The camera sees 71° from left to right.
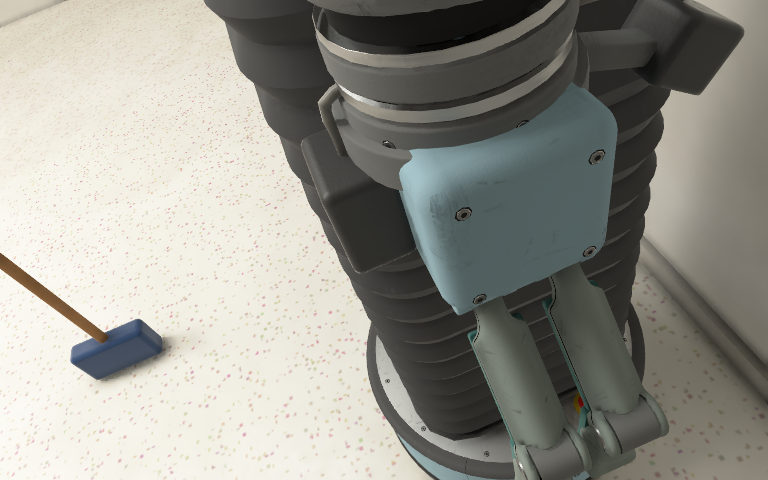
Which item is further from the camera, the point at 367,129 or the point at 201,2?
the point at 201,2

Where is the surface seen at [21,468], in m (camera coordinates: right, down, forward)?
(-0.913, 0.575, 1.346)

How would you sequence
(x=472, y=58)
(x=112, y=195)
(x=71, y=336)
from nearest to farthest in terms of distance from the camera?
(x=472, y=58) < (x=71, y=336) < (x=112, y=195)

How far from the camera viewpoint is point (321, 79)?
0.357m

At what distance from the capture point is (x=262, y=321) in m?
1.449

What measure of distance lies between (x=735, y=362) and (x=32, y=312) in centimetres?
192.4

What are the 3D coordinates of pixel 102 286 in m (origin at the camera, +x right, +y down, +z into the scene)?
(-0.891, 0.147, 1.693)

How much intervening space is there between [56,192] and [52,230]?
227 mm

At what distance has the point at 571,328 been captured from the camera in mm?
163

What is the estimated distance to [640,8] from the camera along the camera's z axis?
6.33 inches

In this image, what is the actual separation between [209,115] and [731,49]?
7.281 feet

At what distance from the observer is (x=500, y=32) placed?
106mm

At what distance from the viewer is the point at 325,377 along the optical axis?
1.295 meters

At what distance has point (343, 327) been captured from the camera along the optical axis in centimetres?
137.3

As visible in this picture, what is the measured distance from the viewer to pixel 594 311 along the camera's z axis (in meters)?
0.161

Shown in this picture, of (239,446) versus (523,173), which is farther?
(239,446)

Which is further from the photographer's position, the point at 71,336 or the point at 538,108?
the point at 71,336

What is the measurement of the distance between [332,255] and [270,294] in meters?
0.205

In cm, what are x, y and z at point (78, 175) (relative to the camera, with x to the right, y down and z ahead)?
(-121.9, -25.7, 213.3)

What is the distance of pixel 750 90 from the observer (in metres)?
0.780

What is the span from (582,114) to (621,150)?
1.409ft

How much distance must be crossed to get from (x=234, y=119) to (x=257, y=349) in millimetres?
1075

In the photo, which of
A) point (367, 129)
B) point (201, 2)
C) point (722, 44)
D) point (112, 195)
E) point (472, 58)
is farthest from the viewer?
point (201, 2)
